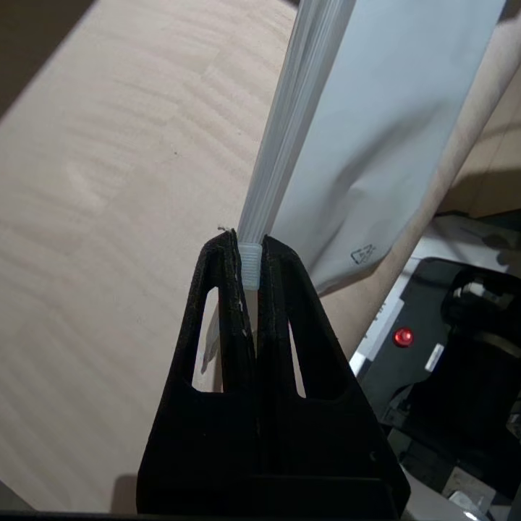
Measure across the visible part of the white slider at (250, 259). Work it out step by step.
Real span: about 1.2 cm
Opposite edges: (250, 242), (250, 290)
Span in pixels = 290 - 242 = 48 px
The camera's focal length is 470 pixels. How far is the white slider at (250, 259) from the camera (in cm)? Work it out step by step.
Depth = focal length * real span / span in pixels = 470 * 1.2 / 48 = 11.8 cm
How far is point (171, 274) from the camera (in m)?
0.21
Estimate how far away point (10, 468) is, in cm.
19.7
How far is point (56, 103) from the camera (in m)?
0.24
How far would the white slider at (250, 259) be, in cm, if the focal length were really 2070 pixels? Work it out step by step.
Depth = focal length * real span / span in pixels = 2070 * 1.2 / 48 = 51.8 cm
